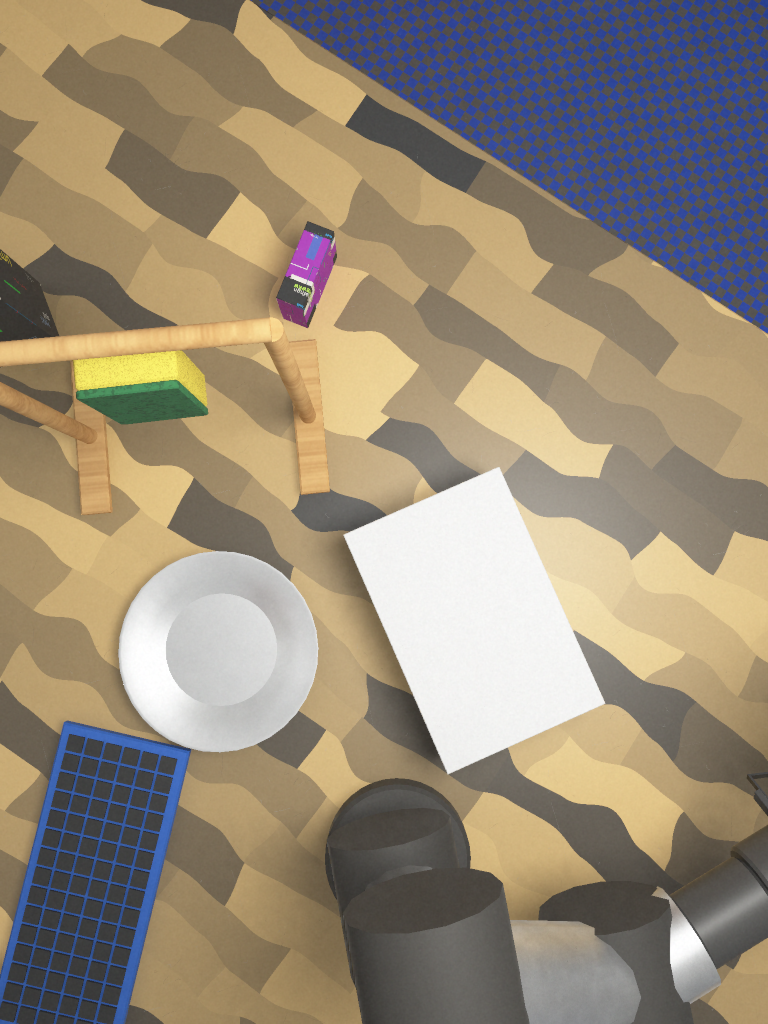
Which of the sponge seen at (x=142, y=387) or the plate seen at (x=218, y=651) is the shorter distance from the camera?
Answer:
The sponge
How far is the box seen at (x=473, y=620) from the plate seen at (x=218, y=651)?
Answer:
Roughly 26.8 centimeters
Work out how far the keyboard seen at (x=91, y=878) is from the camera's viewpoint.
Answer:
Roughly 89.4 centimeters
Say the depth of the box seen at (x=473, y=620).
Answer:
Roughly 84.2 centimeters
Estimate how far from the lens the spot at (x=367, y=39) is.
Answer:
Roughly 170.1 centimeters
